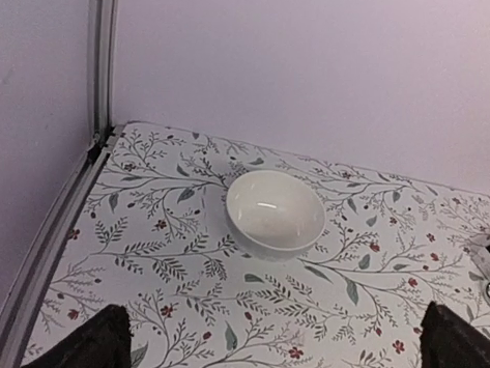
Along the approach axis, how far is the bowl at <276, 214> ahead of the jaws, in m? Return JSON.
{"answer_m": 0.295}

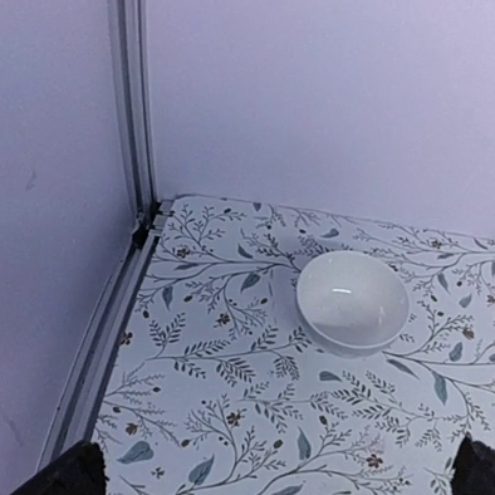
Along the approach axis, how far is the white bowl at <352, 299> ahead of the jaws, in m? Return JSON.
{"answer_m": 0.328}

